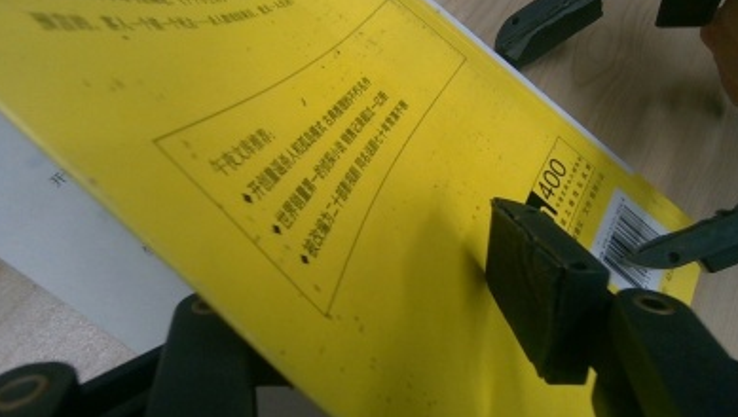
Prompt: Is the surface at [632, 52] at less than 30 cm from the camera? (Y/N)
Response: Y

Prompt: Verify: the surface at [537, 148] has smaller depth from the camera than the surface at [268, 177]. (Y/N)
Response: N

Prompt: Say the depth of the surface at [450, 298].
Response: It's 9.2 cm away.

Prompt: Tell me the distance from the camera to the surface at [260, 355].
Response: I'd estimate 6.4 cm.

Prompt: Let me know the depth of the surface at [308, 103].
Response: I'd say 10.7 cm.

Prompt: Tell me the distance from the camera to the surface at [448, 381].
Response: Roughly 8.1 cm.

